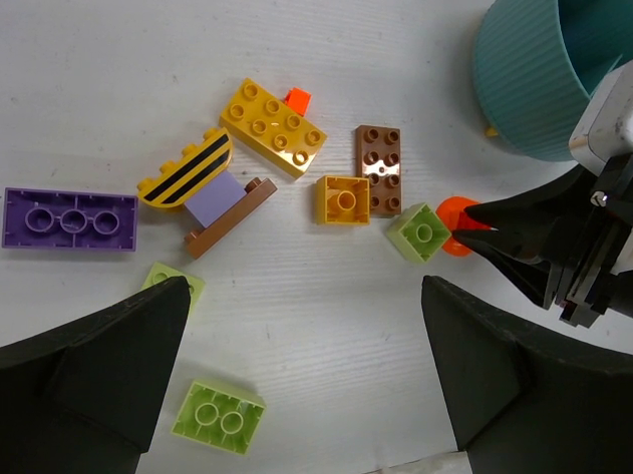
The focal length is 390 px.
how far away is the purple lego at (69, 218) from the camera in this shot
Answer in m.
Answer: The purple lego at (69, 218) sits about 0.215 m away.
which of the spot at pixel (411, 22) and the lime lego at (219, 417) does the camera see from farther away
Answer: The spot at pixel (411, 22) is deeper.
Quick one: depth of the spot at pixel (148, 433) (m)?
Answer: Close to 0.116 m.
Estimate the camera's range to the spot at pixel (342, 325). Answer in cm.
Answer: Looks like 27.8 cm.
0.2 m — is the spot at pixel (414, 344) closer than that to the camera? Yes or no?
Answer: No.
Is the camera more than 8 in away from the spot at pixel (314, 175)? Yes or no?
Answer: Yes.
